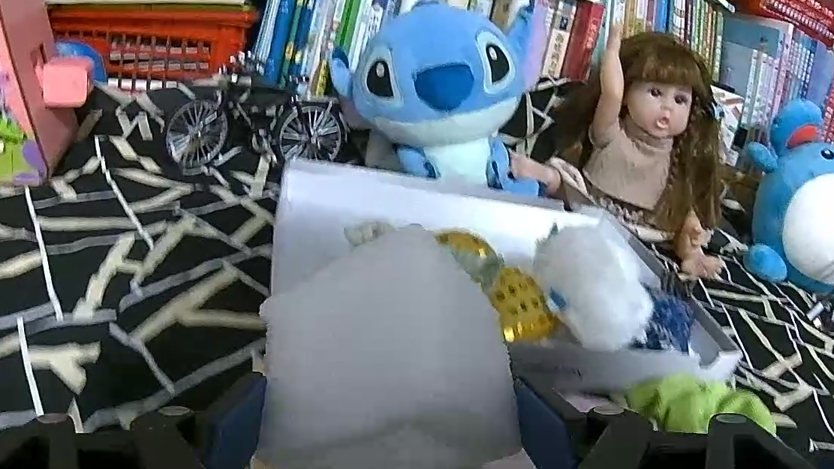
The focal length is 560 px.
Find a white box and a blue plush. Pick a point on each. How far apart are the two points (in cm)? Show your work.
White box: pixel (324, 196), depth ≈ 44.8 cm
Blue plush: pixel (437, 82), depth ≈ 42.6 cm
Difference in the image plane ≈ 12.6 cm
Depth difference = 44.8 − 42.6 = 2.2 cm
Distance = √(difference in the image plane² + depth difference²) = √(12.6² + 2.2²) = 12.8 cm
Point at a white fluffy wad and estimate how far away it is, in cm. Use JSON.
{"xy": [587, 272], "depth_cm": 31.5}
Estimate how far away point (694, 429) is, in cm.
22.2
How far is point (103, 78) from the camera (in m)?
0.467
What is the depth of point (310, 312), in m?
0.150
